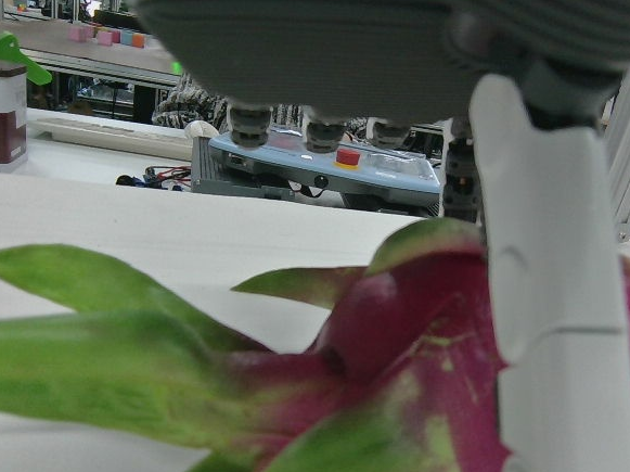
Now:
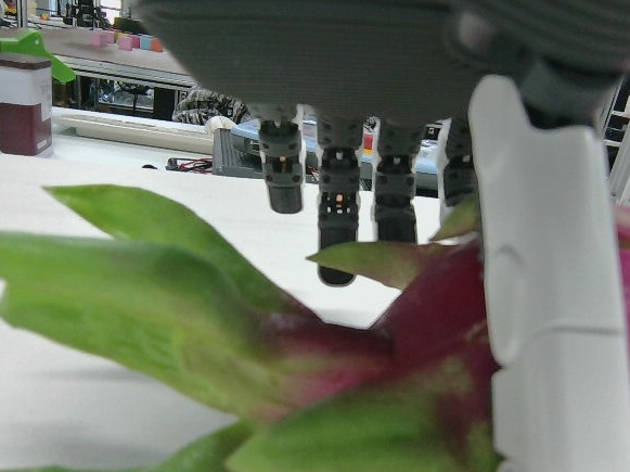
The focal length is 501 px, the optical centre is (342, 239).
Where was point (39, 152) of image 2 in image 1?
[13, 160]
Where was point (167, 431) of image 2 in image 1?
out of view
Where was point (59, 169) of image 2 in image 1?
[31, 188]
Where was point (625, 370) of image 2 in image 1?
on the gripper
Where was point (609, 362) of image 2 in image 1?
on the gripper
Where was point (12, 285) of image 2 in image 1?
out of view
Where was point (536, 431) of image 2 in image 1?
on the gripper
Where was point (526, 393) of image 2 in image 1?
on the gripper
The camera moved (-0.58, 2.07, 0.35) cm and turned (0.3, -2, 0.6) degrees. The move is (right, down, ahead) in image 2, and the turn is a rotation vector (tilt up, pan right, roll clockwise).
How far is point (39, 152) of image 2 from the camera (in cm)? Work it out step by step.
Same point in image 1: (13, 160)
Lens distortion: small
With the camera's turn undone = (13, 160) rotated by (-0.3, 2, -0.6) degrees = (37, 168)
Shift in y = 168 − 152 = 16 px
Pixels from centre = 168 − 239 = -71 px
Depth = (focal length × move down − pixels from centre × move ahead) ÷ shift = (501 × 2.07 − (-71) × 0.35) ÷ 16 = (1037.07 − (-24.85)) ÷ 16 = 1061.92 ÷ 16 = 66.4 cm
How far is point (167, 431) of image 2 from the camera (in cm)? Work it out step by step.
Same point in image 1: out of view, so can't triangulate
Depth ≈ 17.2 cm
